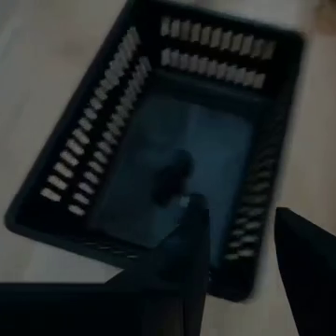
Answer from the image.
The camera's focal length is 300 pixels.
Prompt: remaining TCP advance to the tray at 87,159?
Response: Approximately 67 millimeters.

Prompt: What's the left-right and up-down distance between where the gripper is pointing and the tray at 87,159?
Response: Slide 81 millimeters left and 1 millimeter up.

